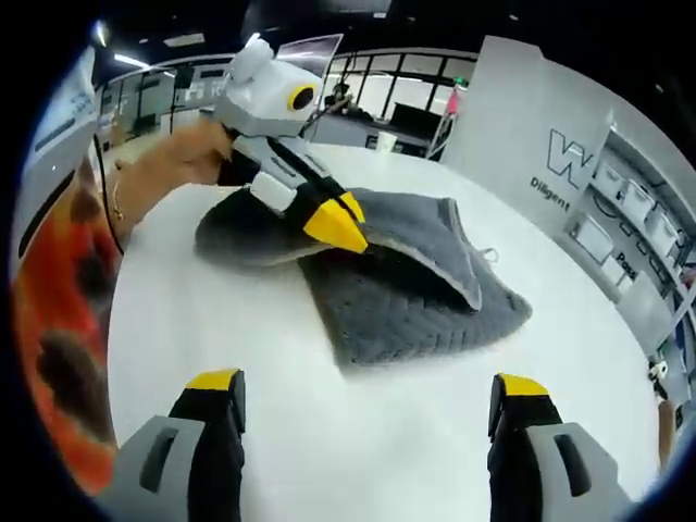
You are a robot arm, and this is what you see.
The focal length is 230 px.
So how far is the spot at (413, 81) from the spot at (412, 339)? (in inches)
around 180.6 inches
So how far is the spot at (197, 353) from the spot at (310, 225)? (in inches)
around 5.1 inches
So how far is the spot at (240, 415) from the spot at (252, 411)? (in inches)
around 2.1 inches
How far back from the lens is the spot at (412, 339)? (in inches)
around 6.6 inches
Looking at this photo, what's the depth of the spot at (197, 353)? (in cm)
around 12.9 centimetres
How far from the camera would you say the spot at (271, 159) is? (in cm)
around 14.5 centimetres
